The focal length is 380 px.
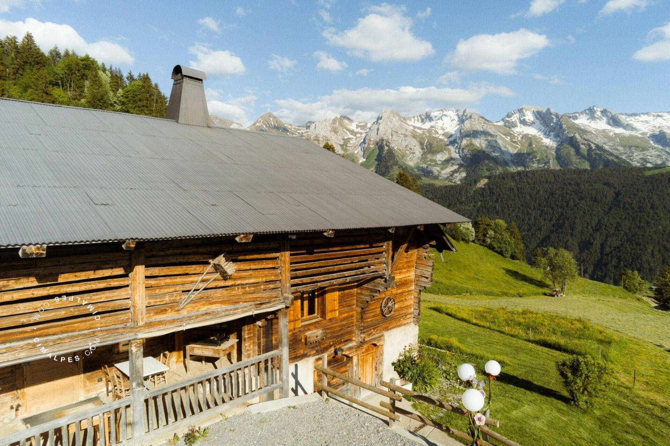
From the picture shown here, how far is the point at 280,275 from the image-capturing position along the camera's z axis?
980 centimetres

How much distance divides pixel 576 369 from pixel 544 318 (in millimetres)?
24006

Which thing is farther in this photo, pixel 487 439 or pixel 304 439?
pixel 487 439

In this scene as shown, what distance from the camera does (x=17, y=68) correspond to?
73.4 meters

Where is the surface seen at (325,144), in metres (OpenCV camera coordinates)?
(-1.42, -11.60, 56.66)

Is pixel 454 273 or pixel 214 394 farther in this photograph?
pixel 454 273

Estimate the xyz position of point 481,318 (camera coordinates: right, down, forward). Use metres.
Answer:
(14.98, 9.77, 39.16)

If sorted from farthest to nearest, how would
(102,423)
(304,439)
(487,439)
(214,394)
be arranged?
1. (487,439)
2. (214,394)
3. (304,439)
4. (102,423)

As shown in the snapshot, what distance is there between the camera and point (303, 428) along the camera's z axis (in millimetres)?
9266

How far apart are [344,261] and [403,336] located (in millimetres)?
7172

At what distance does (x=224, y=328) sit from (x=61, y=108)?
836 cm

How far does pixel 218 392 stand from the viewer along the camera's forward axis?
9117 millimetres

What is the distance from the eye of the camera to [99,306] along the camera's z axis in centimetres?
695

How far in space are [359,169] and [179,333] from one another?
9883mm

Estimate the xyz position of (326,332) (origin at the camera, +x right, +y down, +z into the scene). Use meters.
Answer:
(-0.31, 3.85, 13.48)

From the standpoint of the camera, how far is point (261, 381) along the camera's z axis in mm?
10180

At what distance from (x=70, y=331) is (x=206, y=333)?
20.3 feet

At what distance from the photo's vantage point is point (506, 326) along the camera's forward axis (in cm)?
3722

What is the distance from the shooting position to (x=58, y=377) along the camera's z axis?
10344 mm

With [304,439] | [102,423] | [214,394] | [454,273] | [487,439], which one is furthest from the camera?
[454,273]

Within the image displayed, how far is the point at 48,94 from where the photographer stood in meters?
64.1

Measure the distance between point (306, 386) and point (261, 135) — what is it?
10666mm

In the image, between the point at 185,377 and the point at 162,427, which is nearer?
the point at 162,427
